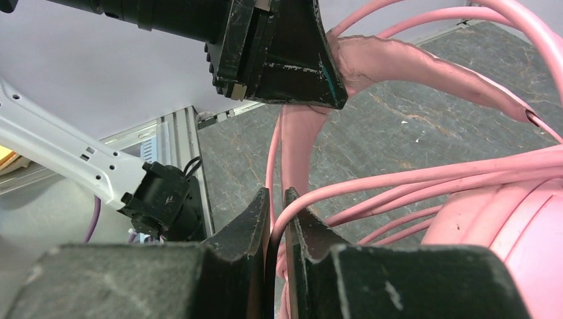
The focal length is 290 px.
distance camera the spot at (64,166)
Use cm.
32.0 cm

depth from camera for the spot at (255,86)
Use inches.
6.5 in

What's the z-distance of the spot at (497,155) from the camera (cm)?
44.9 cm

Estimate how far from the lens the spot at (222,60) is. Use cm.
14.2 cm

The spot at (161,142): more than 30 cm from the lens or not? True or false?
true

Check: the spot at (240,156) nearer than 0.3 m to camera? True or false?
false

